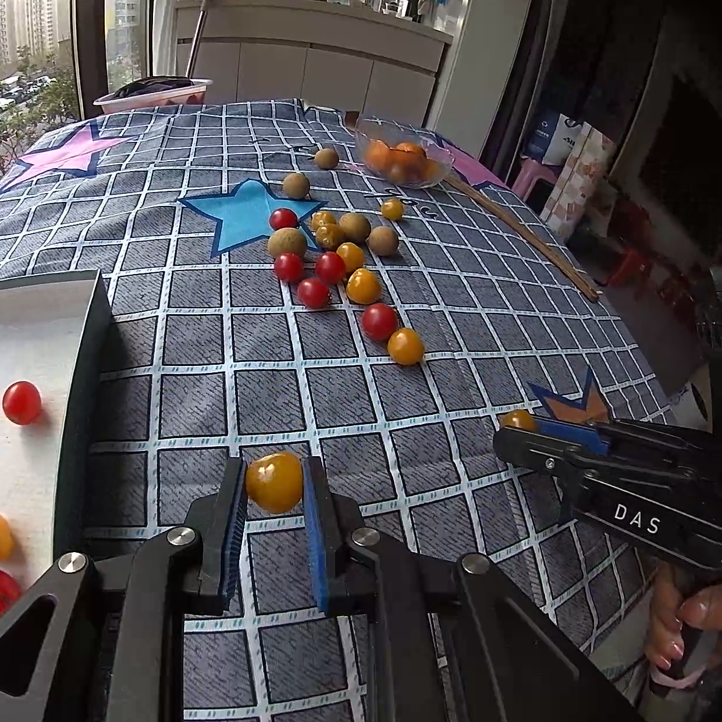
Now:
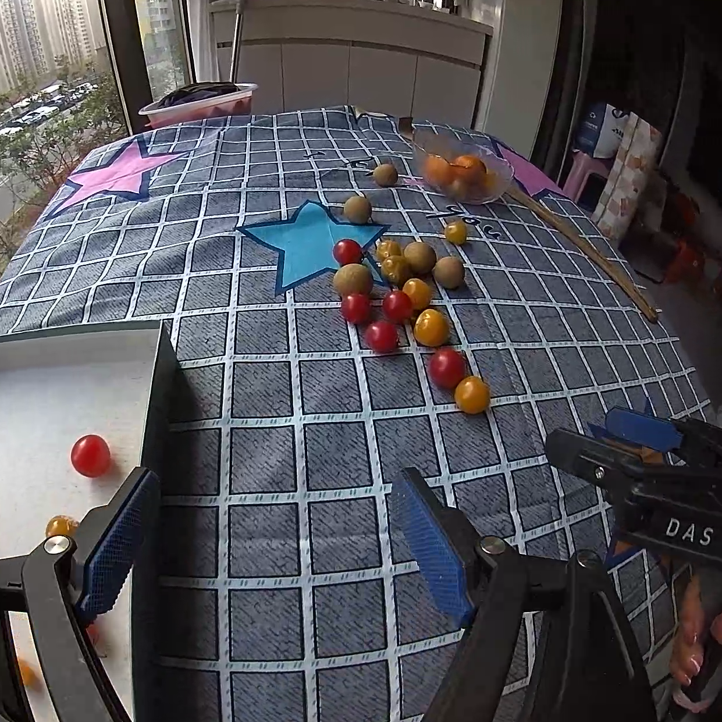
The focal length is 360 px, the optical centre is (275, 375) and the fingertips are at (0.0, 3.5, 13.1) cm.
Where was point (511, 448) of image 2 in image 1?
[449, 399]
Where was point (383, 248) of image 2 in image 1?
[318, 218]
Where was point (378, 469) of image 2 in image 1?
[311, 415]
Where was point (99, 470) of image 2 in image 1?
[29, 418]
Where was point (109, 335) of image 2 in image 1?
[46, 289]
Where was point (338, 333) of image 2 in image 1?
[271, 291]
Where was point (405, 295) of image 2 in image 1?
[338, 257]
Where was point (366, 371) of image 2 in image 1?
[298, 324]
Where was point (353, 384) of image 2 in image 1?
[285, 336]
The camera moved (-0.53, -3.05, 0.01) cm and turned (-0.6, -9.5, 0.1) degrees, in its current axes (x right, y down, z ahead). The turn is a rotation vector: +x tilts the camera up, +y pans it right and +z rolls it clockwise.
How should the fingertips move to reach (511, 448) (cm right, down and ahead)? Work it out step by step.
Match in image 1: (449, 399)
Lens distortion: too large to triangulate
Depth ~ 17.4 cm
Right of the camera ~ 13.8 cm
Down from the camera ~ 4.3 cm
From the fingertips = (right, down, depth) - fingertips = (13.8, 4.3, 17.4) - (0.0, 3.5, 13.1) = (13.8, 0.8, 4.3) cm
Between the fingers? no
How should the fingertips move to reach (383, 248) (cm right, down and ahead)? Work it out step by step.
Match in image 1: (318, 218)
Lens distortion: too large to triangulate
Depth ~ 25.3 cm
Right of the camera ~ 8.2 cm
Down from the camera ~ -9.7 cm
From the fingertips = (right, down, depth) - fingertips = (8.2, -9.7, 25.3) - (0.0, 3.5, 13.1) = (8.2, -13.2, 12.2) cm
Between the fingers? no
